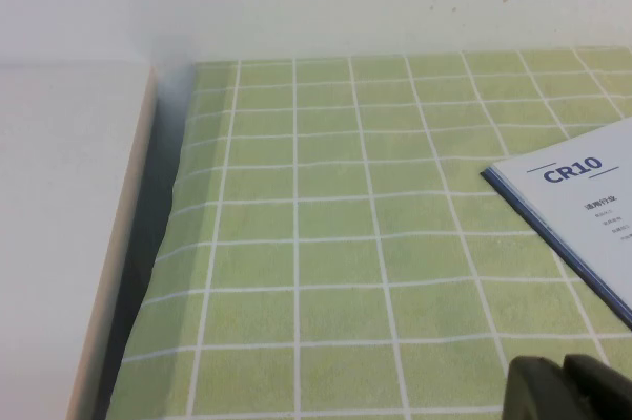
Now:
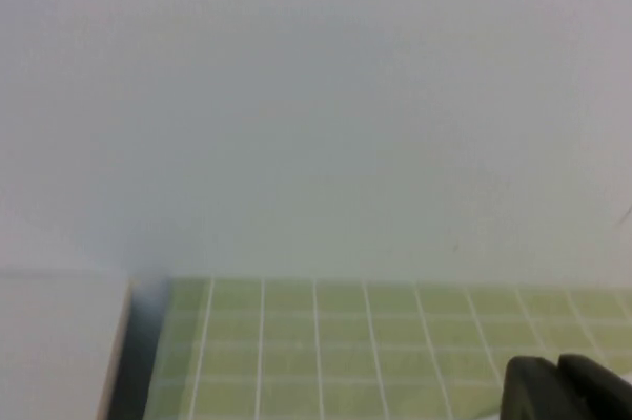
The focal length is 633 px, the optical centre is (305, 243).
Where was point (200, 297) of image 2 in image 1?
[227, 76]
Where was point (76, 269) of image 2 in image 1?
[94, 56]
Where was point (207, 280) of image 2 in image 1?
[234, 62]
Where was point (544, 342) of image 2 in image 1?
[607, 90]
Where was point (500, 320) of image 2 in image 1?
[557, 75]
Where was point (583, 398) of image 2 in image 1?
on the gripper
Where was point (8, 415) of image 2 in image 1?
[36, 172]
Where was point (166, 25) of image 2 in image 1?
out of view
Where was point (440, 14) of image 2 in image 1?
out of view
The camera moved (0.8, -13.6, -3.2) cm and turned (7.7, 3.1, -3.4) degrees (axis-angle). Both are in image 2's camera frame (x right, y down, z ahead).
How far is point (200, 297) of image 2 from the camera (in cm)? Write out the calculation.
In image 1: (227, 76)
Lens distortion: small
Corrected for the turn = (227, 76) rotated by (-7.7, -3.1, 3.4) degrees = (202, 158)
Parallax in y = 158 - 297 = -139 px
Pixels from centre = 158 - 243 = -85 px
Depth = (focal length * move down - pixels from centre * move ahead) / parallax = (633 * (-13.6) - (-85) * (-3.2)) / (-139) = (-8608.8 - 272) / (-139) = -8880.8 / (-139) = 63.9 cm
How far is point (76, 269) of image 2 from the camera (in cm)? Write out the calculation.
In image 1: (94, 56)
Lens distortion: small
Corrected for the turn = (94, 56) rotated by (-7.7, -3.1, 3.4) degrees = (71, 130)
Parallax in y = 130 - 269 = -139 px
Pixels from centre = 130 - 243 = -113 px
Depth = (focal length * move down - pixels from centre * move ahead) / parallax = (633 * (-13.6) - (-113) * (-3.2)) / (-139) = (-8608.8 - 361.6) / (-139) = -8970.4 / (-139) = 64.5 cm
